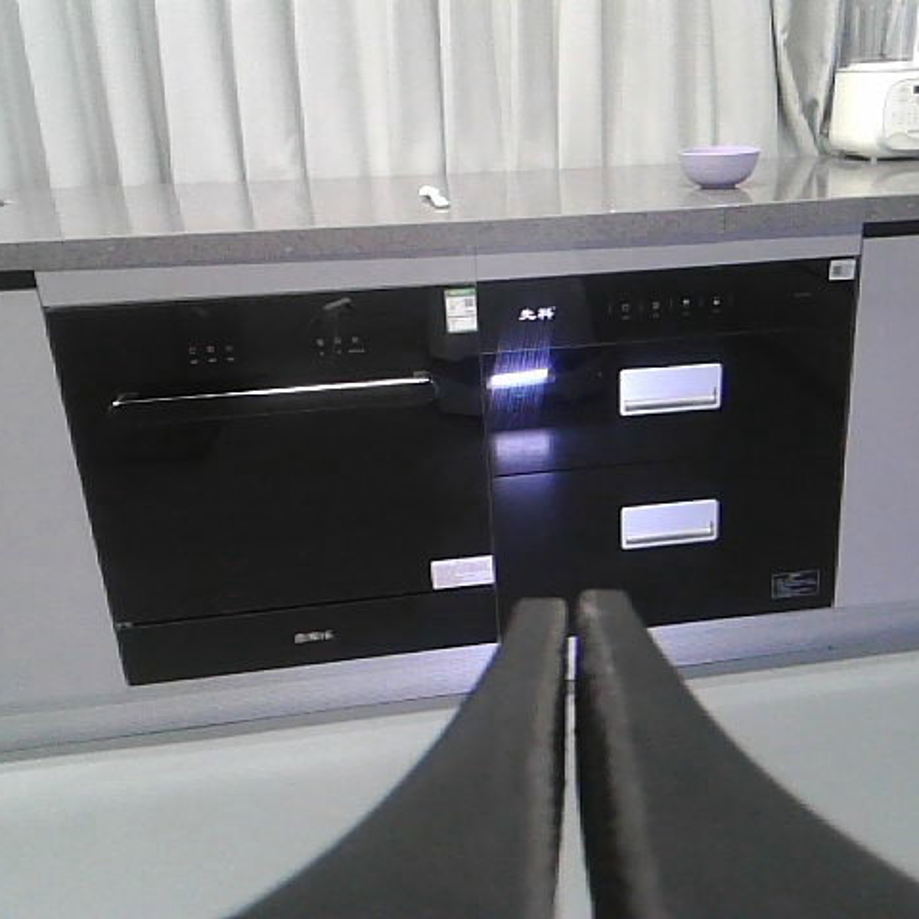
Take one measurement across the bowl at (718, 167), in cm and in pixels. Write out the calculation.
Actual size ~ 11.2 cm
Edges: (682, 167), (753, 167)
Size in pixels = 753 - 682 = 71 px
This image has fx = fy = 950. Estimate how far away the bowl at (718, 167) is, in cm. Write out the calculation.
Distance = focal length * actual size / size in pixels = 950 * 11.2 / 71 = 149.9 cm
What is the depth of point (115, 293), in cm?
131.0
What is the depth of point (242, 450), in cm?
141.1
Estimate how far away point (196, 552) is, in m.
1.458
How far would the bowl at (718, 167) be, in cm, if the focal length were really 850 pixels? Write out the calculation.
Distance = focal length * actual size / size in pixels = 850 * 11.2 / 71 = 134.1 cm
